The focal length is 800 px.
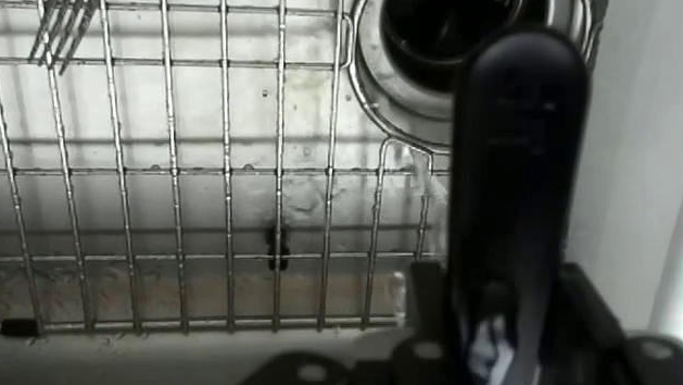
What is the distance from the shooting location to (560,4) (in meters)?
0.419

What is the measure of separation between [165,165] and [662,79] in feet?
0.822

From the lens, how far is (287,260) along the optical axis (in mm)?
461

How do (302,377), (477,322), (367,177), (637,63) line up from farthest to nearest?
(367,177) → (637,63) → (477,322) → (302,377)

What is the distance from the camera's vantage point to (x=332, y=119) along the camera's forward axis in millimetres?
418

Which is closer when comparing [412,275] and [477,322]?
[477,322]

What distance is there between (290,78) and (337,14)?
0.041 m

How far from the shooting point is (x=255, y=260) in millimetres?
460

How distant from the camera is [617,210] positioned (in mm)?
340

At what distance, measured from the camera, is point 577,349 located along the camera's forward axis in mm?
141

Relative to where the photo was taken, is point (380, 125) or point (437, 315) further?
point (380, 125)

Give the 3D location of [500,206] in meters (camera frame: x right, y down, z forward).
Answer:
(0.025, 0.002, 0.127)

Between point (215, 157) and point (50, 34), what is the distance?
10.1 centimetres

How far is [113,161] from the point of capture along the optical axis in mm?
422

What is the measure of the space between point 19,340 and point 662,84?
369 millimetres

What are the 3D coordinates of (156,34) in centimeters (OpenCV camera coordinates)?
(-8.8, -7.6, 38.6)

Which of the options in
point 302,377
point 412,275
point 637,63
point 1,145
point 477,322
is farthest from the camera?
point 1,145

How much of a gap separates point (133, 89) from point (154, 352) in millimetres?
161

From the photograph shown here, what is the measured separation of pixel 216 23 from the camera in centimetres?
38.8

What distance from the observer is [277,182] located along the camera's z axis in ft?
1.423

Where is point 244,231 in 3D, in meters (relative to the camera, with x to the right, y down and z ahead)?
(-0.055, 0.022, 0.450)

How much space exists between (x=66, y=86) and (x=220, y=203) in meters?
0.100
